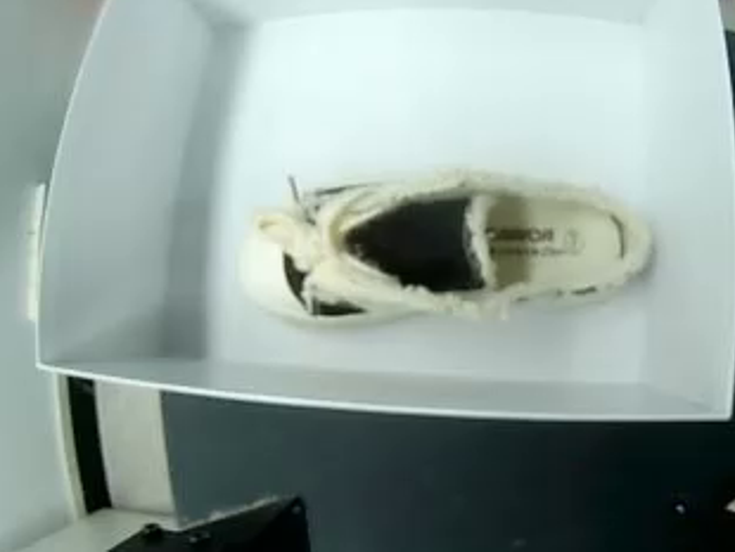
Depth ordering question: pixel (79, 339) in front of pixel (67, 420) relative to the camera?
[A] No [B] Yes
B
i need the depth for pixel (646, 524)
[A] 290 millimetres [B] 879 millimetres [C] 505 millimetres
A
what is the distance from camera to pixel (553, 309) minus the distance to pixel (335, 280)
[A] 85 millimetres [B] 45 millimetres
B
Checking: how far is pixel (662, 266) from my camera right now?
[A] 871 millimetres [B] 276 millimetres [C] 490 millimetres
B
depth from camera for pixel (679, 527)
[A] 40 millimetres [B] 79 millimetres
B
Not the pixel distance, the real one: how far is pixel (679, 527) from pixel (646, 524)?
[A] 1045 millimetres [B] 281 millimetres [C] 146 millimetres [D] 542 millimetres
B
